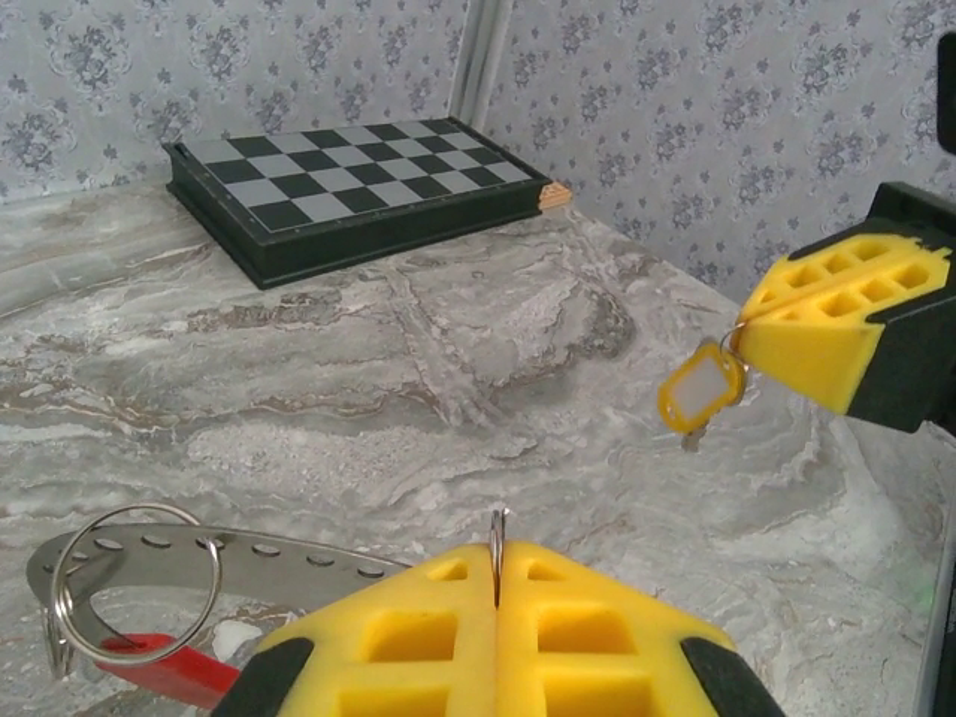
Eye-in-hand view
- camera frame is x forward, y left, z up. where is the yellow key, in millimeters?
= 204, -78, -8
